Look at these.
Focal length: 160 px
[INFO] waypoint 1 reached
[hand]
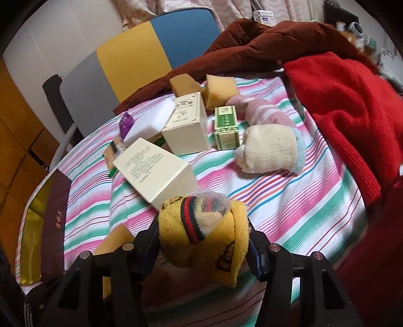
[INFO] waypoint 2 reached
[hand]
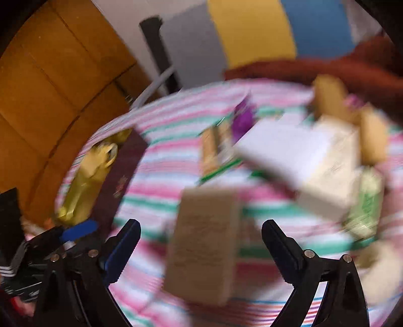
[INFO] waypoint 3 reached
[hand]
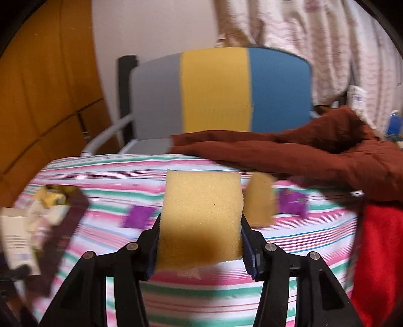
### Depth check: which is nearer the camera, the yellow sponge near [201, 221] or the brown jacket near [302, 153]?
the yellow sponge

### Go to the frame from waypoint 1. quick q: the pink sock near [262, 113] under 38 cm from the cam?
yes

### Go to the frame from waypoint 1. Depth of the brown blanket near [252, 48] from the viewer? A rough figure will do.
26 cm

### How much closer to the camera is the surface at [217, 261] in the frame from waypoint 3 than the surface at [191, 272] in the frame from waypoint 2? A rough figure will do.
2 cm

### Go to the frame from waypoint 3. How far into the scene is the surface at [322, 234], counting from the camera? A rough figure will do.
20 cm

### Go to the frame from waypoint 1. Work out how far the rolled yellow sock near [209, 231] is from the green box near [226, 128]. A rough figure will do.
14 cm

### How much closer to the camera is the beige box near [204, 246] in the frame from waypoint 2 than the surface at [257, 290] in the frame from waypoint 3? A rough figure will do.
4 cm

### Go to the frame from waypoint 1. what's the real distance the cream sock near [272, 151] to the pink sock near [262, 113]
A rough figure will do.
7 cm

